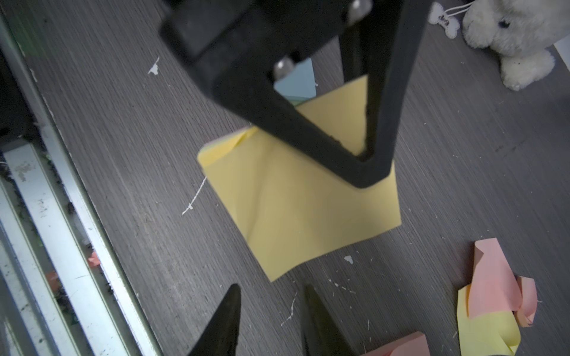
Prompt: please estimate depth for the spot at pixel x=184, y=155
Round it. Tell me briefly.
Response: 20cm or so.

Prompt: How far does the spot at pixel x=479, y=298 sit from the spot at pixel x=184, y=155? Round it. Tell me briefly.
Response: Around 35cm, point to point.

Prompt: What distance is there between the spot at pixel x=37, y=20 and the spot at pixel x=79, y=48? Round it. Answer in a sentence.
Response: I get 4cm.

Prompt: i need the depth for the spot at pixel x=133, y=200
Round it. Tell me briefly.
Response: Depth: 19cm.

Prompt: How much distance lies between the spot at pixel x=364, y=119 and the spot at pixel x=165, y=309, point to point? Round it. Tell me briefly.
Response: Estimated: 21cm.

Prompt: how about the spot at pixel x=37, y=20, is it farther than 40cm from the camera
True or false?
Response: False

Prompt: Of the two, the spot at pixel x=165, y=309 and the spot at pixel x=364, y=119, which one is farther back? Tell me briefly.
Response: Looks like the spot at pixel x=165, y=309.

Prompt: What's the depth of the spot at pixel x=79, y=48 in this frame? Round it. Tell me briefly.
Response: Around 20cm.

